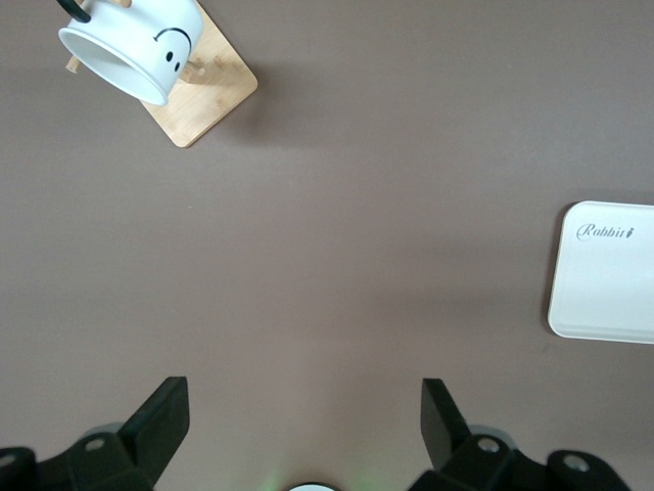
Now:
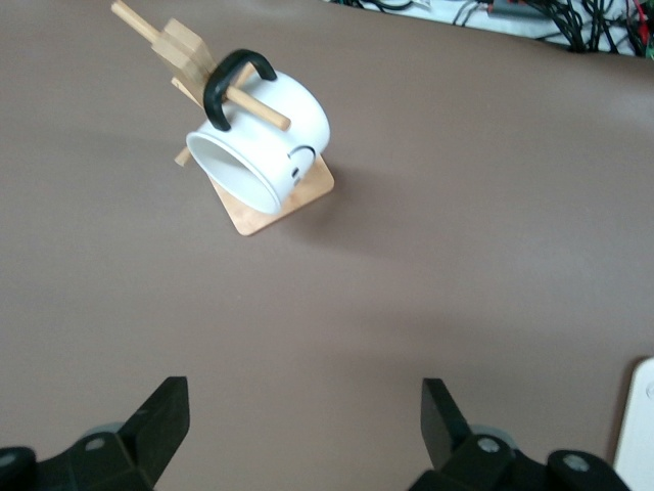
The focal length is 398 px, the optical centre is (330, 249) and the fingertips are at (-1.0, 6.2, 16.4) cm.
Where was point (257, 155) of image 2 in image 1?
[125, 44]
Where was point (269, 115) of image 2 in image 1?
out of view
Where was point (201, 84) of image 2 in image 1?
out of view
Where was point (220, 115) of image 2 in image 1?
[73, 6]
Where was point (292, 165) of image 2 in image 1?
[163, 48]
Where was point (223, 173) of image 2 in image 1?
[116, 74]
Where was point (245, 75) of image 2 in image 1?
out of view
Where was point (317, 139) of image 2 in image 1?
[183, 20]
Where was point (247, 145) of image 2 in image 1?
[112, 34]
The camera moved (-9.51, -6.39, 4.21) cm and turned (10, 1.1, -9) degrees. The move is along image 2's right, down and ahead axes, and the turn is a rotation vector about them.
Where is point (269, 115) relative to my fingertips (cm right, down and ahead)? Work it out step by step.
Same point in image 1: out of view, so can't triangulate
Estimated depth ≈ 26.0 cm
Right of the camera = (x - centre x) × depth / focal length = (269 - 330) × 26.0 / 398 = -4.0 cm
Down from the camera = (y - centre y) × depth / focal length = (115 - 249) × 26.0 / 398 = -8.8 cm
Offset = (right, down, depth) - fingertips = (-4.0, -8.8, 26.0) - (-1.0, 6.2, 16.4) = (-3.0, -15.0, 9.6) cm
Would closing now pinch that exact spot? no
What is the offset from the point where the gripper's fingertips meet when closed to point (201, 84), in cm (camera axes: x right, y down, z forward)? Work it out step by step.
Same point in image 1: out of view, so can't triangulate
Estimated depth ≈ 28.5 cm
Right of the camera ≈ -9.3 cm
Down from the camera ≈ -12.0 cm
Offset = (right, down, depth) - fingertips = (-9.3, -12.0, 28.5) - (-1.0, 6.2, 16.4) = (-8.3, -18.2, 12.1) cm
Would closing now pinch that exact spot? no
